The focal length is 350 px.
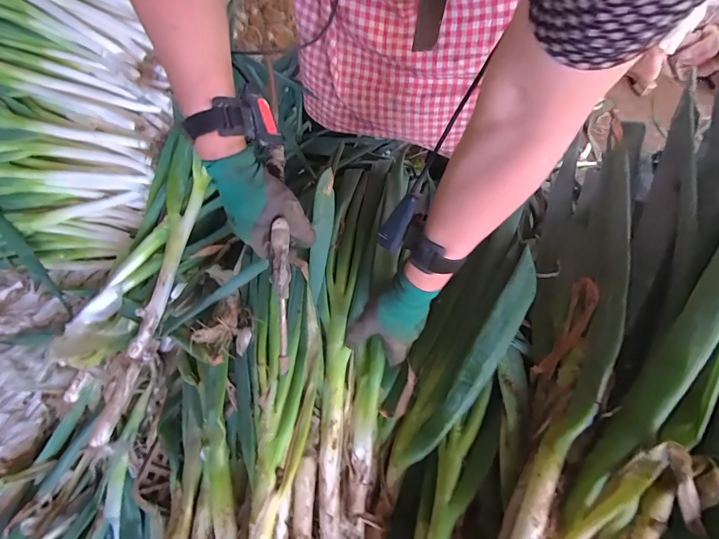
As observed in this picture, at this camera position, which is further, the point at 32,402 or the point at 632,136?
the point at 32,402

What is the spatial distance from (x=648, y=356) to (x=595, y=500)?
16.4 cm

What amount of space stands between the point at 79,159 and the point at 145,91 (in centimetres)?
25.0

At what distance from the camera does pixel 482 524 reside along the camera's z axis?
1.340 feet

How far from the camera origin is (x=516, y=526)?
36.3 cm

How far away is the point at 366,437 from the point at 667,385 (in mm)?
338

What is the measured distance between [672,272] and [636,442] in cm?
19.3

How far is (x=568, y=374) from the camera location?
0.424 metres

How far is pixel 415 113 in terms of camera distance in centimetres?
56.3

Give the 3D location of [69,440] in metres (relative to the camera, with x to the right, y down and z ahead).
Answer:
(-0.667, 0.393, 0.784)

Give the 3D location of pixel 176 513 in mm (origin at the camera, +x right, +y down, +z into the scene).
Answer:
(-269, 357, 506)

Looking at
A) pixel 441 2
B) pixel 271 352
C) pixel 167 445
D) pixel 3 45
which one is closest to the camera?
pixel 441 2

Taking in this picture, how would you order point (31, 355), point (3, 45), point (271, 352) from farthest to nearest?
point (31, 355) > point (3, 45) > point (271, 352)

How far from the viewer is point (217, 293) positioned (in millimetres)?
555

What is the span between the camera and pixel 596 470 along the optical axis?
0.370 meters

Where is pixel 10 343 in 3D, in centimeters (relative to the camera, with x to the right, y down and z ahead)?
(-89.1, 18.9, 86.3)

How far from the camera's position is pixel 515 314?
445 mm

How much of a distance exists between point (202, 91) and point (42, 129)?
0.836 metres

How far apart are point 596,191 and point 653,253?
13.2cm

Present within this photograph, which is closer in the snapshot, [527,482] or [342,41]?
[527,482]

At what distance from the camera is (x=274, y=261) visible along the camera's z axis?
0.390 meters

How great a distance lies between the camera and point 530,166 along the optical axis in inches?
10.64

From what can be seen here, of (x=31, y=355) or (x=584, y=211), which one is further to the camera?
(x=31, y=355)
